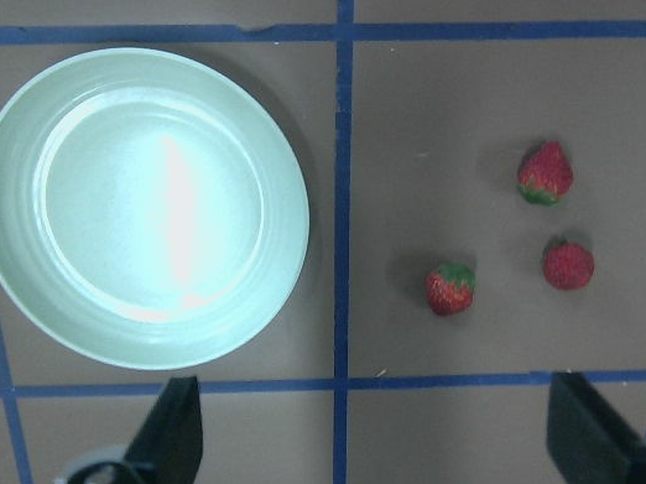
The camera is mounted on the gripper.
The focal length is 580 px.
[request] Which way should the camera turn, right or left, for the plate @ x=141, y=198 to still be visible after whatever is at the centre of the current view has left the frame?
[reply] left
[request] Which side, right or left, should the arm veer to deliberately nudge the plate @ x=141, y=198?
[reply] left
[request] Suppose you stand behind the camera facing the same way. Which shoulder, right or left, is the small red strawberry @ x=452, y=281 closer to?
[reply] right
